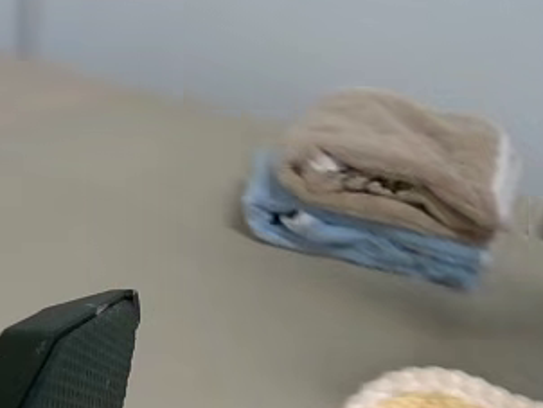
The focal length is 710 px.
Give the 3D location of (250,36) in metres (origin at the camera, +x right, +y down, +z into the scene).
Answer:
(-0.023, -0.190, 0.829)

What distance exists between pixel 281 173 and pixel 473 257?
13.1cm

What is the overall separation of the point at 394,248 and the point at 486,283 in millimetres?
82

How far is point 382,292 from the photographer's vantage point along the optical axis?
439mm

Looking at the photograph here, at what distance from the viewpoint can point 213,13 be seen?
840 mm

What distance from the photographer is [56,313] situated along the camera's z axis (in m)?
0.09

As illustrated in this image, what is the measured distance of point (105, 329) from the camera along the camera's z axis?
89 mm

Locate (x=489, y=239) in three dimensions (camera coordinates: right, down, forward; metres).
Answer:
(0.134, 0.022, 0.433)

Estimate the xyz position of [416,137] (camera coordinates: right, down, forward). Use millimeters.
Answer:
(94, -43, 465)

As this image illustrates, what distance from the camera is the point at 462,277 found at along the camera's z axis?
0.45 m

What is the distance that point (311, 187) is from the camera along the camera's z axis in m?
0.44

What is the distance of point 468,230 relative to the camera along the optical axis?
0.43 metres

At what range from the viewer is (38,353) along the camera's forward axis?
7.3 cm

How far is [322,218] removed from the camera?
0.45 m
